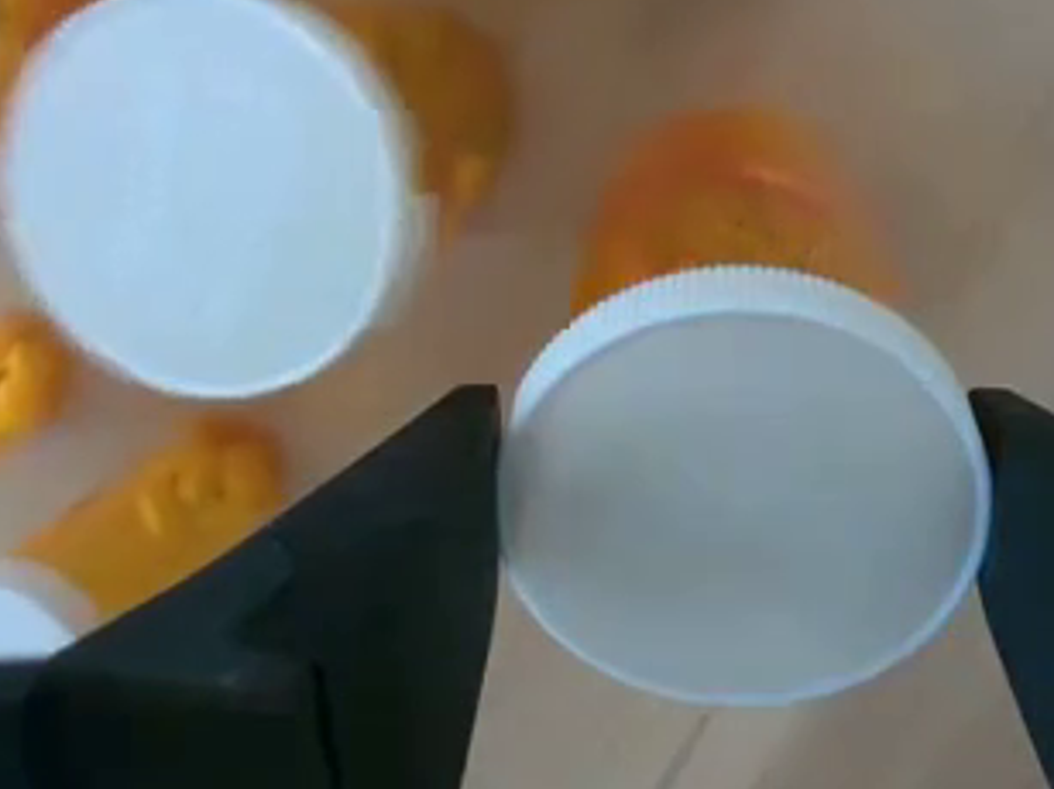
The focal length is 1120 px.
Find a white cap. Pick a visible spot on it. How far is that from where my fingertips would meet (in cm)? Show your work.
Where the fingertips would meet: at (737, 438), depth ~ 11.0 cm
White cap: at (207, 200), depth ~ 11.7 cm
Forward = object depth - fingertip depth = 11.7 - 11.0 = 0.7 cm
Right of the fingertips ~ -5.5 cm
Down from the fingertips ~ -2.4 cm
Straight-line distance = sqrt(forward**2 + right**2 + down**2) = sqrt(0.7**2 + (-5.5)**2 + (-2.4)**2) = 6.0 cm
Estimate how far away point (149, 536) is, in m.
0.170
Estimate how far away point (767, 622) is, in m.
0.098
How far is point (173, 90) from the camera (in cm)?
11.5
